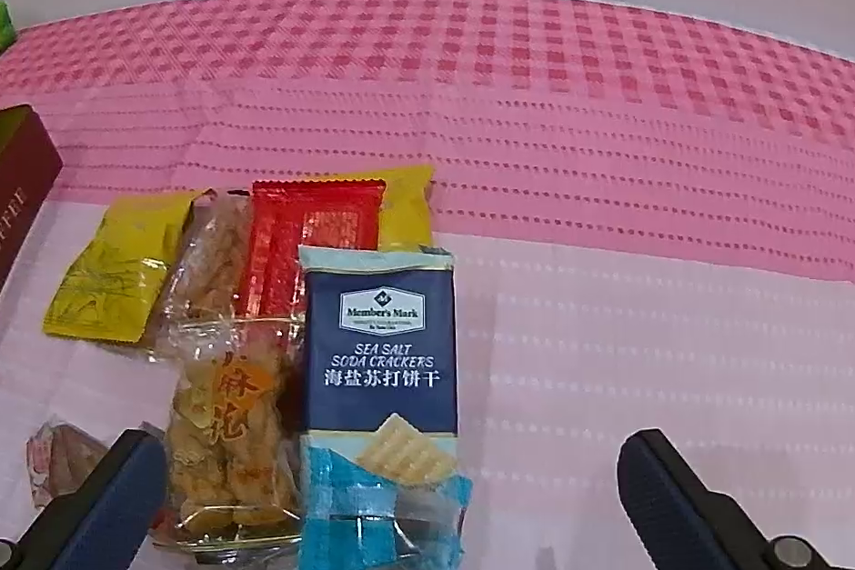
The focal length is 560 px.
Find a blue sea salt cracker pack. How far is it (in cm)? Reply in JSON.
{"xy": [387, 492], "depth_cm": 15.0}
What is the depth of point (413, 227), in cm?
25.4
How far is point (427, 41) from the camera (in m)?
0.39
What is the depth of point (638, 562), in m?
0.17
